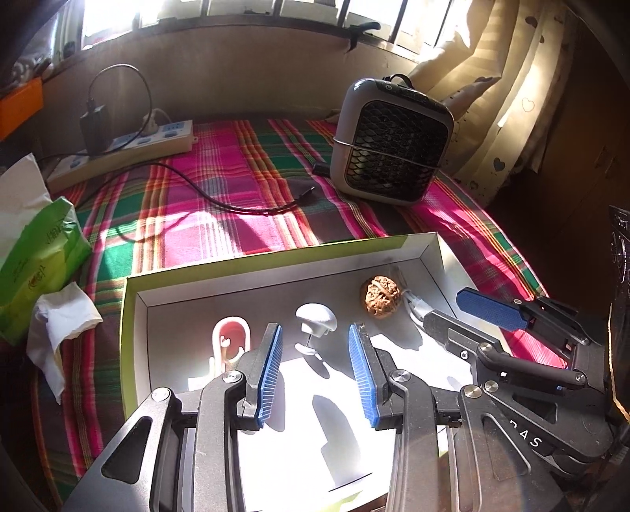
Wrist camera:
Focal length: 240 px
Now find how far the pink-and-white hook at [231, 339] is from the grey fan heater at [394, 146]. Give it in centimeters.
21.4
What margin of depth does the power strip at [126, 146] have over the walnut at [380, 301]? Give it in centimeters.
7.0
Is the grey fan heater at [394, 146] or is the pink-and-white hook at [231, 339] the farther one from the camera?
grey fan heater
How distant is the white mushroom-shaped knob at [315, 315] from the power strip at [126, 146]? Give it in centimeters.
33.4
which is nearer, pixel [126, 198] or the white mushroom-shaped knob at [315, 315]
white mushroom-shaped knob at [315, 315]
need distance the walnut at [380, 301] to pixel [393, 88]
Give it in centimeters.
18.8
